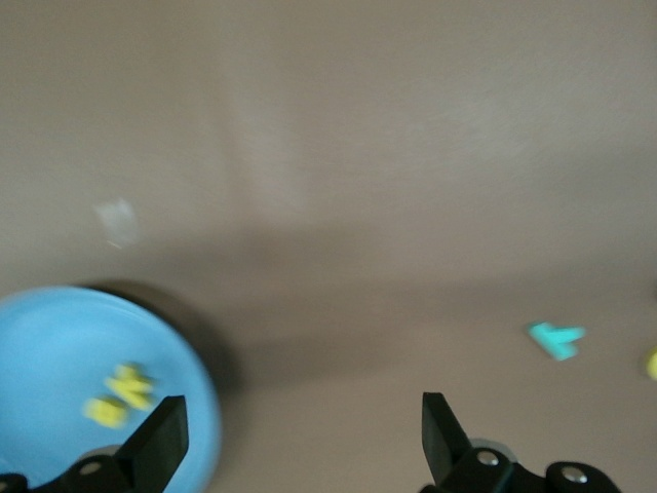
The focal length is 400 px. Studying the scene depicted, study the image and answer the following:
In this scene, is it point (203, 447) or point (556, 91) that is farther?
point (203, 447)

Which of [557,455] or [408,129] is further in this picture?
[557,455]

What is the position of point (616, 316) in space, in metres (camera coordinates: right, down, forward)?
(0.208, 0.048, 0.288)

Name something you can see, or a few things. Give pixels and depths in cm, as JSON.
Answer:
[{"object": "blue plate", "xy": [62, 349], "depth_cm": 30.1}]

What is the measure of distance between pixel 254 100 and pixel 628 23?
25.2cm

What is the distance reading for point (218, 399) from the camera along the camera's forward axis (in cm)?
30.9

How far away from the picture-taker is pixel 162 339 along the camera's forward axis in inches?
11.45

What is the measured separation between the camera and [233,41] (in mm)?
269

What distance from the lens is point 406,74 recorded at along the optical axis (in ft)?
0.881

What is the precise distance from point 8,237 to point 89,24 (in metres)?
0.166

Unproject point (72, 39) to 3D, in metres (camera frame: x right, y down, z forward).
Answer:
(-0.179, -0.146, 0.273)

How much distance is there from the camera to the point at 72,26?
27.2 centimetres

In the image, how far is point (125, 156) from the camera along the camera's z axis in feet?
0.931

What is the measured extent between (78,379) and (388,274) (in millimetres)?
251

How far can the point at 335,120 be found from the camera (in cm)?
27.5

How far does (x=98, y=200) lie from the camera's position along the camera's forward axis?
0.289m

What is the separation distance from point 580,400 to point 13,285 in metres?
0.440
